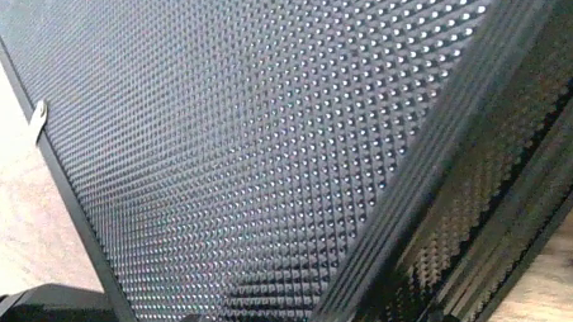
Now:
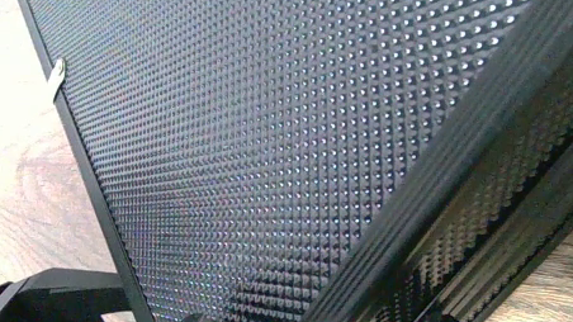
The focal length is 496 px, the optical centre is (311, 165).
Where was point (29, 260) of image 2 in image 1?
[7, 277]
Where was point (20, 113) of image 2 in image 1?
out of view
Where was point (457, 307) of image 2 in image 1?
on the gripper
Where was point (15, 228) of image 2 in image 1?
out of view
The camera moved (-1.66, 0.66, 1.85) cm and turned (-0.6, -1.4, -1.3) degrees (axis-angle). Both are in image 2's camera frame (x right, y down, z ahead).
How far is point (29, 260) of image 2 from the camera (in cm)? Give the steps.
Same point in image 1: (7, 277)
Lens distortion: small
With the camera's turn undone = (7, 277) rotated by (0.6, 1.4, 1.3) degrees = (22, 263)
Parallax in x = 22 - 29 = -7 px, too small to triangulate
Depth ~ 38.9 cm
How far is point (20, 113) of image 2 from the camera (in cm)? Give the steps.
Same point in image 1: out of view, so can't triangulate
Depth ~ 43.5 cm
